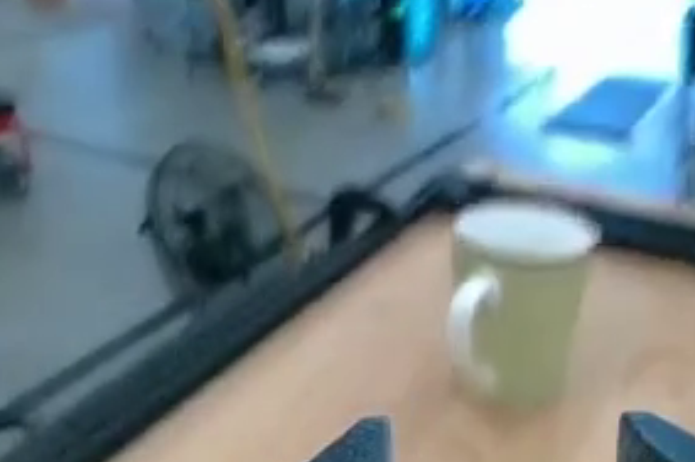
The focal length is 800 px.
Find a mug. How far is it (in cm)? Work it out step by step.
Position in the image: (526, 242)
Opposite edges: (486, 396), (533, 202)
Apparent size = sqrt((533 - 486)**2 + (396 - 202)**2) = 200 px
True size ~ 13.7 cm
Distance from the camera = focal length * true size / apparent size = 800 * 13.7 / 200 = 54.8 cm
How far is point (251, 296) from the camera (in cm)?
65.0
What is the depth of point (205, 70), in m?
4.857
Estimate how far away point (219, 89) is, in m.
4.538
